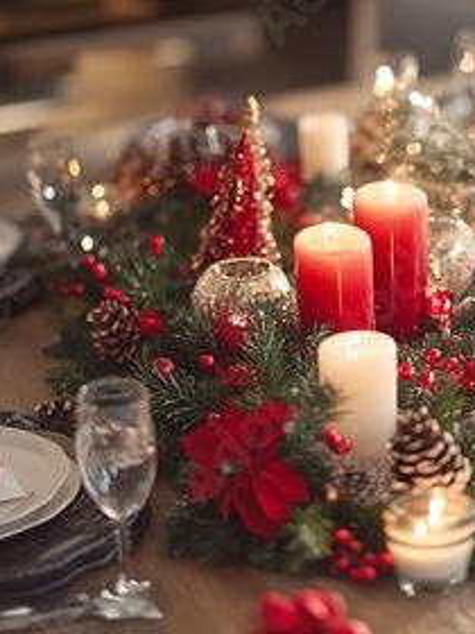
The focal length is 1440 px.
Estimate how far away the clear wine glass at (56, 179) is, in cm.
178.6
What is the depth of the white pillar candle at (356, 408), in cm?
122.6
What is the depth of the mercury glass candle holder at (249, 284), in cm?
140.7
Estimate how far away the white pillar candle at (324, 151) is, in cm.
187.4
